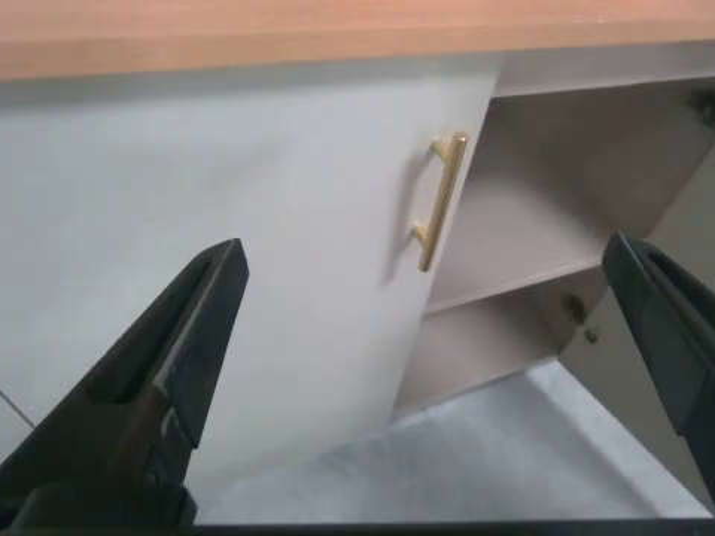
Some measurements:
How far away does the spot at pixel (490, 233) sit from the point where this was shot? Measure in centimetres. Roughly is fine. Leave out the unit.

71

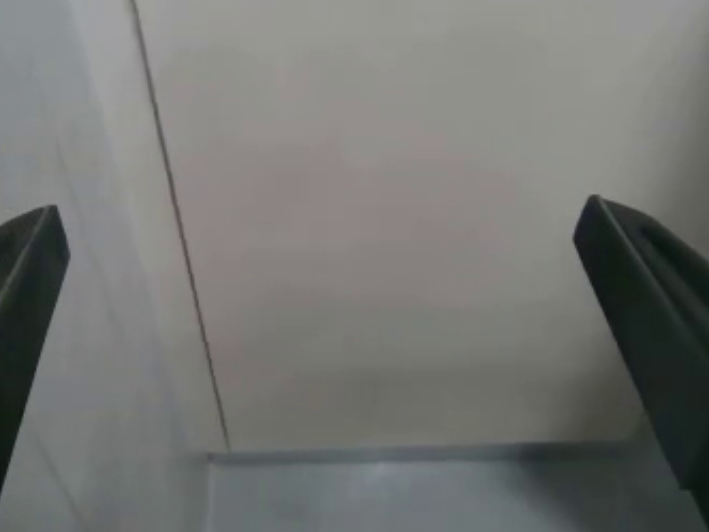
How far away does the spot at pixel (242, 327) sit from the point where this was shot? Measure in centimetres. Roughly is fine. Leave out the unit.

54

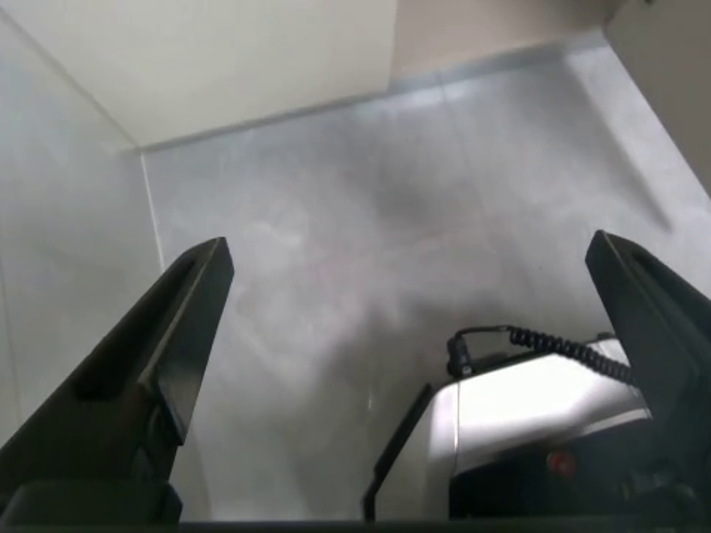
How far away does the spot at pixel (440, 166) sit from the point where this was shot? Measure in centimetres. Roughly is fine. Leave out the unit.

86

